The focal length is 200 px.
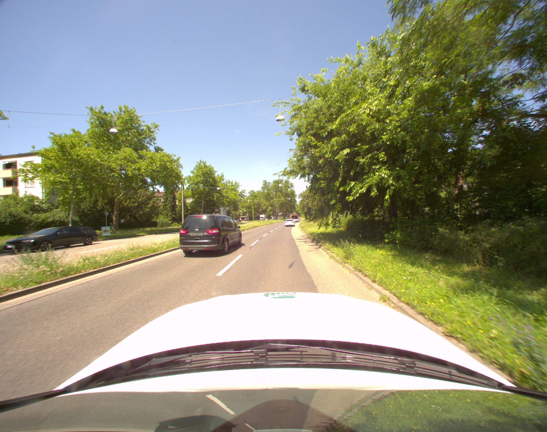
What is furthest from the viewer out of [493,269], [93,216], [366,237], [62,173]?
[93,216]

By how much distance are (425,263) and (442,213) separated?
21.2 feet

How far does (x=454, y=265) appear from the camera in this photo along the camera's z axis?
17.6 feet

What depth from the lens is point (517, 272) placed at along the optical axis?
14.4ft

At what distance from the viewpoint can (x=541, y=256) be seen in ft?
13.0

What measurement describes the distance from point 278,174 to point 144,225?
4231cm

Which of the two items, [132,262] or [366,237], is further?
[366,237]

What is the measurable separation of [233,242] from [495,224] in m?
9.70

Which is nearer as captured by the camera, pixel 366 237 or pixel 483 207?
pixel 483 207

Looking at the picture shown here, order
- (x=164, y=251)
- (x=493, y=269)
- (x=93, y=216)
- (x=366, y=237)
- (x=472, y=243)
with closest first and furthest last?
(x=493, y=269)
(x=472, y=243)
(x=164, y=251)
(x=366, y=237)
(x=93, y=216)

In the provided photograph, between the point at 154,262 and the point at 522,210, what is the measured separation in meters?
12.7

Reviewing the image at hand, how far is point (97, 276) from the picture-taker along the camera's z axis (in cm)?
554

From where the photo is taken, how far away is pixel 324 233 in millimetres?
15168

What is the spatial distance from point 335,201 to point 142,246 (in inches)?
344

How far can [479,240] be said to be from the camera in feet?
18.2

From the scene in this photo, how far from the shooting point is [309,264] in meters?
6.94

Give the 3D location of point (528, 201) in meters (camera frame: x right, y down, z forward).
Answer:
(7.49, -0.39, 6.11)

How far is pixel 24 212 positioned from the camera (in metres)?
26.6

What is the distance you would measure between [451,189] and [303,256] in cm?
850

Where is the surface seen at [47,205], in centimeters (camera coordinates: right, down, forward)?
(-3408, -136, 3031)

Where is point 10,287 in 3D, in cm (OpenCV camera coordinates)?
(-542, 146, 416)

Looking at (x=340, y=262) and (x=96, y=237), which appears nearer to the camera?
(x=340, y=262)

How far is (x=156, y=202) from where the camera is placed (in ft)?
151
